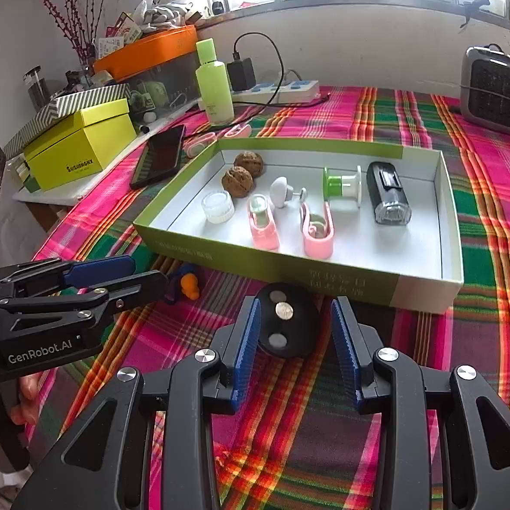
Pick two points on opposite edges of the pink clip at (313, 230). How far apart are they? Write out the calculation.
Actual size: about 2.2 cm
Edge pixels: (302, 231), (333, 229)
Size in pixels = sqrt((333 - 302)^2 + (231 - 229)^2) = 31 px
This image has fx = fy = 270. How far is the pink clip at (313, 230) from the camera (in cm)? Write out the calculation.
Distance = focal length * actual size / size in pixels = 270 * 2.2 / 31 = 19.2 cm
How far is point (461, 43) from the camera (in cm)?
38.4
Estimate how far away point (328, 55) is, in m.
0.52
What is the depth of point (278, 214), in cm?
22.9
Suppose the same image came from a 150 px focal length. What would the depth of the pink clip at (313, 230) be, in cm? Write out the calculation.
Distance = focal length * actual size / size in pixels = 150 * 2.2 / 31 = 10.6 cm
